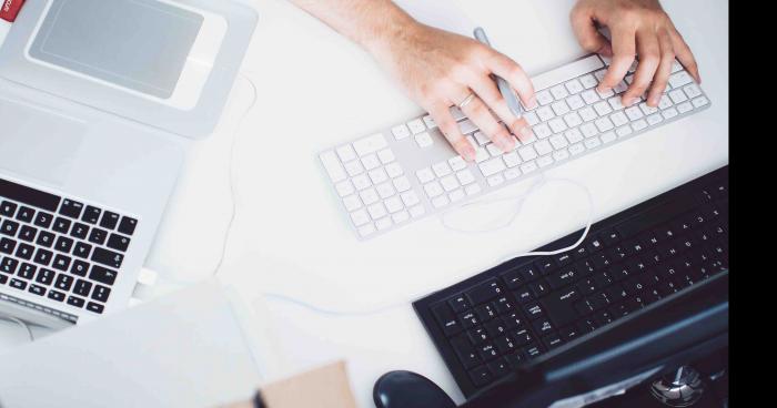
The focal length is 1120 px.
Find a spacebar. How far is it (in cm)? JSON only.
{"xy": [567, 72], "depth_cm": 132.6}
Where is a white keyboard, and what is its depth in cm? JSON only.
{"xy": [450, 181], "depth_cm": 124.8}
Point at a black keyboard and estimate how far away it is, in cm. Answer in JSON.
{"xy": [579, 282], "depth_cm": 122.1}
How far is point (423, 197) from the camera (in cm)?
123.8
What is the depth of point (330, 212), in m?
1.23
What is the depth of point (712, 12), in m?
1.44
